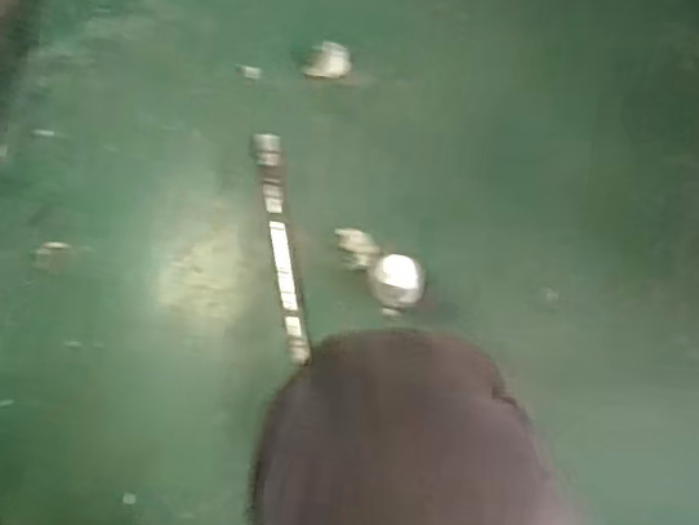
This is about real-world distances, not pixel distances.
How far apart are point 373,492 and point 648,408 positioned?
392 mm

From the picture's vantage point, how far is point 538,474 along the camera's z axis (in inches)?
18.85

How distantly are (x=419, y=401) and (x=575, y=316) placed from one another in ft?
1.069

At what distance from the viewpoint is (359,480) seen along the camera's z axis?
45.8 centimetres

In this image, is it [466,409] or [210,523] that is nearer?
[466,409]

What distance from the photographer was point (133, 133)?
2.703ft

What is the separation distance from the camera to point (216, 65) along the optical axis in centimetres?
82.6

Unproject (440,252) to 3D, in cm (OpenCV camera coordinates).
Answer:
(8.6, -0.9, 77.4)

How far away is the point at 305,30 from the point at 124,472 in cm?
48.7

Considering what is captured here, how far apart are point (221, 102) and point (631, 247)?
1.400 ft

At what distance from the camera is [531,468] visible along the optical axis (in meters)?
0.477

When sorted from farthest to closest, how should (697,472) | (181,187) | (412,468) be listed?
(181,187) > (697,472) > (412,468)

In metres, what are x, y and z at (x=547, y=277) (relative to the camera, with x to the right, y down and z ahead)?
(0.184, 0.015, 0.759)

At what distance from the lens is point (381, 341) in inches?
19.72

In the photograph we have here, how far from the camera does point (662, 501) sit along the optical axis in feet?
2.421

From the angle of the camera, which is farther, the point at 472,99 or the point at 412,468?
the point at 472,99

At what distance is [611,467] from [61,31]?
69.9 cm

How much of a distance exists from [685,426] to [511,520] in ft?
1.195

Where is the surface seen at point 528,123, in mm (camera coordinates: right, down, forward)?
(170, -133, 783)

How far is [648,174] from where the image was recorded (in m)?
0.757

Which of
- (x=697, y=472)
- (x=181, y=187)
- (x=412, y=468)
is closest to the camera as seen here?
(x=412, y=468)

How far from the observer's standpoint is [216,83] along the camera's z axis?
2.706 ft
